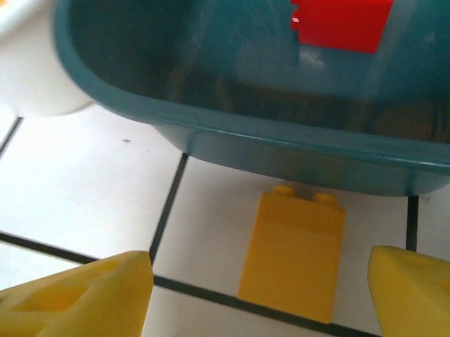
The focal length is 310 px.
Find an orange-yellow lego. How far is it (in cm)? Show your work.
Location: (293, 253)
Opposite edges: (283, 311), (306, 198)
Span in the image = sqrt((306 - 283)^2 + (311 - 198)^2) = 115 px
Real span ≈ 3.9 cm
Distance from the camera = focal length * real span / span in the image = 310 * 3.9 / 115 = 10.5 cm
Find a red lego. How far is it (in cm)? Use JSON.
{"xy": [344, 3], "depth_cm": 13.1}
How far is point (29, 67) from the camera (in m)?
0.121
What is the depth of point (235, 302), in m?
0.118
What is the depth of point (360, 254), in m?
0.119
